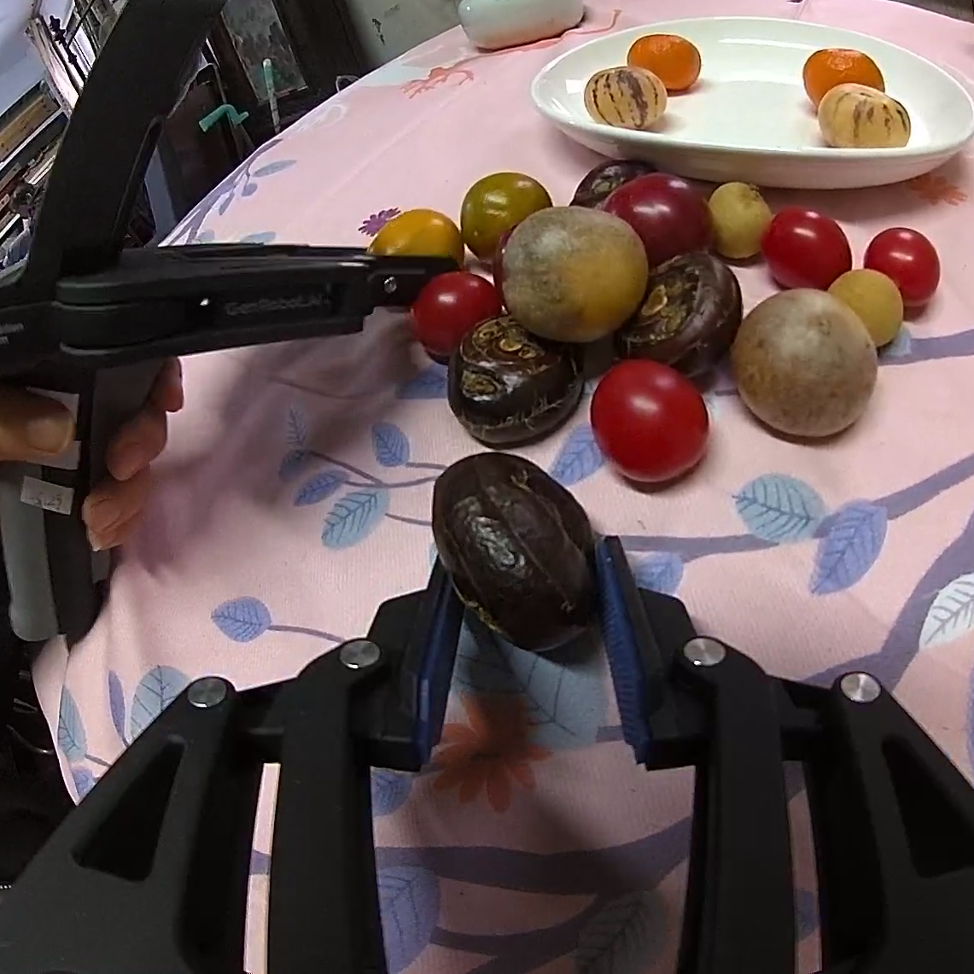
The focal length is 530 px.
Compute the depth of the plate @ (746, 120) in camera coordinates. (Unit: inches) about 9.2 in
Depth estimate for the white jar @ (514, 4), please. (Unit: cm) about 41.5 cm
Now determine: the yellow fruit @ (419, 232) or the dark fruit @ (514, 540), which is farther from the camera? the yellow fruit
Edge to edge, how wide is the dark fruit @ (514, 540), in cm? about 3.1 cm
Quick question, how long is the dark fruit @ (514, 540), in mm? about 44 mm
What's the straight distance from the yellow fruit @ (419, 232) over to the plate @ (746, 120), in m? about 0.189 m
